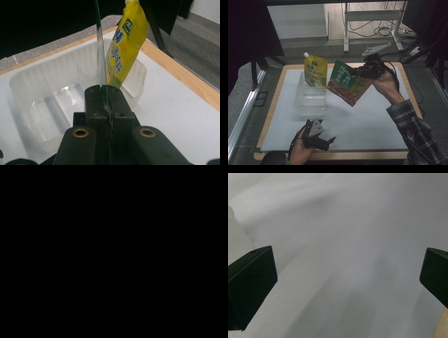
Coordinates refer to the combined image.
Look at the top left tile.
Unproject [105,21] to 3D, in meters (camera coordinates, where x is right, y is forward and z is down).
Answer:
(-0.051, 1.802, -0.553)

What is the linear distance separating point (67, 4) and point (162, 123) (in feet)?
3.98

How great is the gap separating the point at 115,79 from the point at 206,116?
20.9cm

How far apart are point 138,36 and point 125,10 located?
88 mm

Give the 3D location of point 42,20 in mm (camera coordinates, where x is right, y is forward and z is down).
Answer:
(-464, 1318, -430)

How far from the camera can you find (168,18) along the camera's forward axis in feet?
4.68

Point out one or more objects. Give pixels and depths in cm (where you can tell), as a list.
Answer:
- bin (47, 101): 42.4 cm
- yellow pouch (124, 40): 33.1 cm
- green pouch (99, 50)

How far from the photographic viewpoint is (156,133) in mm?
72

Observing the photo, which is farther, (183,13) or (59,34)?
(183,13)

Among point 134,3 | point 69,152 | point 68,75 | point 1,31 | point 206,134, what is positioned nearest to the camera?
point 69,152

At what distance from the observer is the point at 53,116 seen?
15.65 inches

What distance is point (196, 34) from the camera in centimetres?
175.2

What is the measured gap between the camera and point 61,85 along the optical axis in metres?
0.44

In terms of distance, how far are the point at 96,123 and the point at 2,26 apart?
4.351 ft

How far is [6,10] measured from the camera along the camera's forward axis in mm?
1121

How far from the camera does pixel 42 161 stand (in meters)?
0.33

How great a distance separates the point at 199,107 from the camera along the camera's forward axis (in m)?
0.42

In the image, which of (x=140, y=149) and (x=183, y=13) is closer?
(x=140, y=149)
